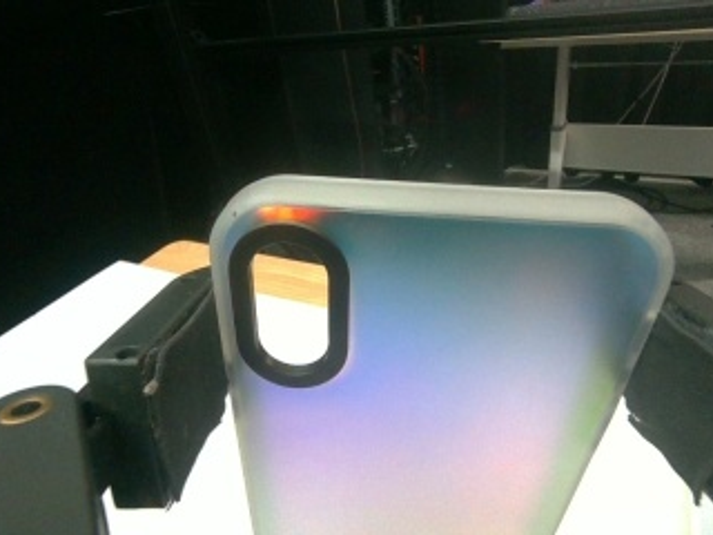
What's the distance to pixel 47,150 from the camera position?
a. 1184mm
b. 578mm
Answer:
a.
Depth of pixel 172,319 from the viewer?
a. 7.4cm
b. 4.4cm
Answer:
a.
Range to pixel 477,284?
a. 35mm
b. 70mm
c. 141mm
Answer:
b.
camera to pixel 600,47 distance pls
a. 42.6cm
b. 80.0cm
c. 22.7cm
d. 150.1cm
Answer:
d.
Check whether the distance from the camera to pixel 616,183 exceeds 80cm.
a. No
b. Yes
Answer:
b.
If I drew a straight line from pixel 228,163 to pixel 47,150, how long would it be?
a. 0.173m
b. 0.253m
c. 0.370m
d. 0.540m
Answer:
d.
